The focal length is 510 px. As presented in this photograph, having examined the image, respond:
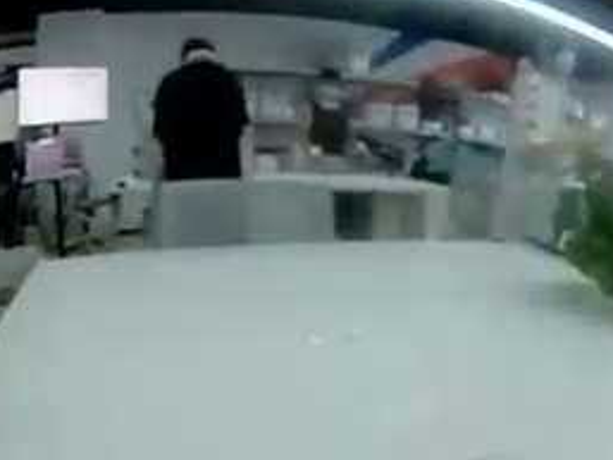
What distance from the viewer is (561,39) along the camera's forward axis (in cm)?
458.0

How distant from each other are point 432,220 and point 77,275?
2.597 meters

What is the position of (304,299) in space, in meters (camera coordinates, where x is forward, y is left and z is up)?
(0.878, 0.004, -0.120)

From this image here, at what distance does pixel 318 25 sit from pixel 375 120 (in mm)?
1186

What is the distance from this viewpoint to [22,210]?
12.043 feet

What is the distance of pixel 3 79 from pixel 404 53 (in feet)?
13.125

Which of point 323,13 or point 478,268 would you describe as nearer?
point 478,268

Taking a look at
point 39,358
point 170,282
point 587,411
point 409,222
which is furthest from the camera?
point 409,222

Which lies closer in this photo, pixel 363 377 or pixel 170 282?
pixel 363 377

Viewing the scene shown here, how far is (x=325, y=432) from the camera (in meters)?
0.457

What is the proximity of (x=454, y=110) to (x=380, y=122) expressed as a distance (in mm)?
769

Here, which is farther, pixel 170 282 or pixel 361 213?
pixel 361 213

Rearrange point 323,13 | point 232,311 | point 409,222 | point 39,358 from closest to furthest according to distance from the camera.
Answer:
point 39,358 < point 232,311 < point 409,222 < point 323,13

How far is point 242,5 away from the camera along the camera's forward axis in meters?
4.671

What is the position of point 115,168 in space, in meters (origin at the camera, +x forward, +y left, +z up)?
(4.469, 1.746, 0.636)

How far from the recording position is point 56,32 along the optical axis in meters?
4.310

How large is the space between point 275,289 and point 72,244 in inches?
133.78

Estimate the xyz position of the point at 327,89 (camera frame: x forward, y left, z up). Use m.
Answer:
(5.056, -0.212, 1.452)

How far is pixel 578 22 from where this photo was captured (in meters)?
3.989

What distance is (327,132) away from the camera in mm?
5005

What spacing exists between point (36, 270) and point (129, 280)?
0.981 feet

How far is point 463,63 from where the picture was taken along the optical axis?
509.4 cm

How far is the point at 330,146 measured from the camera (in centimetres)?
501.5
